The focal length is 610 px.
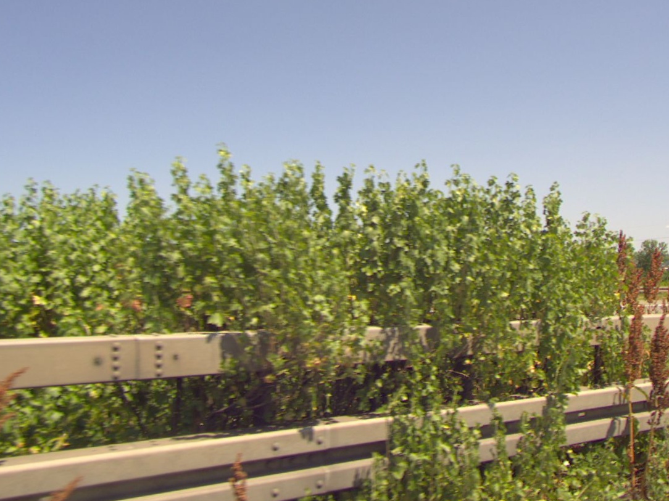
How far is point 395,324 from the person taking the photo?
129 inches

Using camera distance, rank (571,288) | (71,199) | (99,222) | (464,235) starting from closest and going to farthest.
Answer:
(464,235) < (571,288) < (99,222) < (71,199)

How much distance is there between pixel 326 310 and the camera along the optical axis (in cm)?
281

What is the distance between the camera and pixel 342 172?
322 centimetres

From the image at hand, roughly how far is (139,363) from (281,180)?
3.94 feet

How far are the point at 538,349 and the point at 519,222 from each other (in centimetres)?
77

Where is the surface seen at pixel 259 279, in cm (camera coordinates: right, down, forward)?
(-33, 12, 267)

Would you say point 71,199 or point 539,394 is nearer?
point 539,394

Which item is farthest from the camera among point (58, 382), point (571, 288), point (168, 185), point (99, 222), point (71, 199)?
point (71, 199)

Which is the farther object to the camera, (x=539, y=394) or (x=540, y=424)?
(x=539, y=394)

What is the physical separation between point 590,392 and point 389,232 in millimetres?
1591

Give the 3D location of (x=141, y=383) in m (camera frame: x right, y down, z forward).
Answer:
(-0.83, 0.55, 2.63)

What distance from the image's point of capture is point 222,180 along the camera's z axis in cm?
291

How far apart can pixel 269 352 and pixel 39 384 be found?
1.06 meters

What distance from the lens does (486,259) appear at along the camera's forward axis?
3468mm

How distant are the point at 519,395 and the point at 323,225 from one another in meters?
1.68

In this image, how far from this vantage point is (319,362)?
2829mm

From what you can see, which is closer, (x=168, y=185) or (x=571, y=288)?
(x=168, y=185)

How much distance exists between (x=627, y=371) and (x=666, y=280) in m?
1.63

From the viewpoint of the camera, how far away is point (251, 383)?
280 centimetres

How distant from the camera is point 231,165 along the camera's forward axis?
3.27 meters

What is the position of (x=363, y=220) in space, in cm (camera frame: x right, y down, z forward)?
(17, -16, 344)

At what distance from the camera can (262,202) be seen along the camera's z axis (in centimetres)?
329
